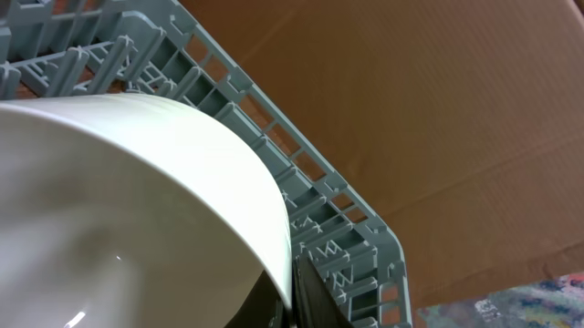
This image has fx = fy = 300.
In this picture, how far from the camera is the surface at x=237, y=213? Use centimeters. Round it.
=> 7 centimeters
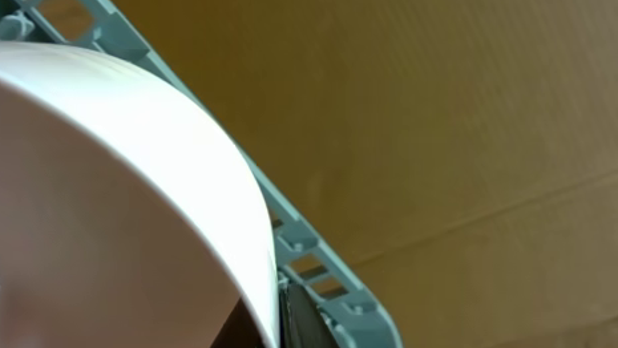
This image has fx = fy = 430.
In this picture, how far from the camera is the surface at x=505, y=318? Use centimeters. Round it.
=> 51 centimeters
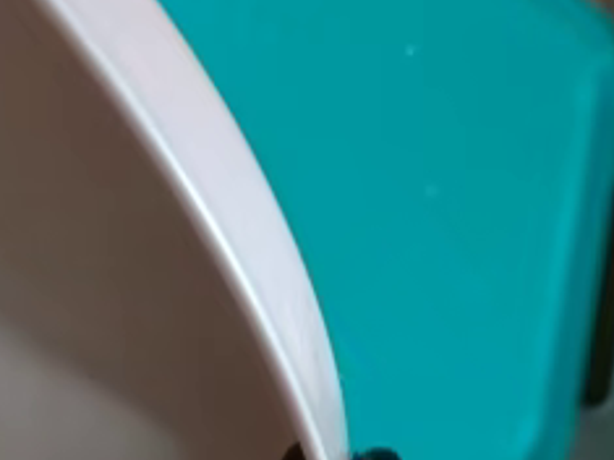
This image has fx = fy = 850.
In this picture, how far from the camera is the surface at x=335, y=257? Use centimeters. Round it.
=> 38 centimeters
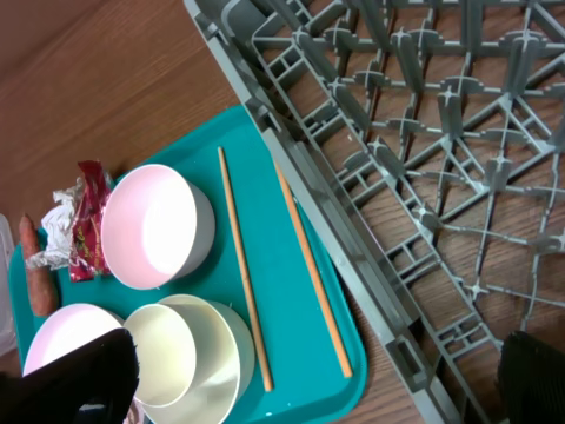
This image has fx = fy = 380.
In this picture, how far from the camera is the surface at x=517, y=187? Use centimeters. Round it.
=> 27 centimeters
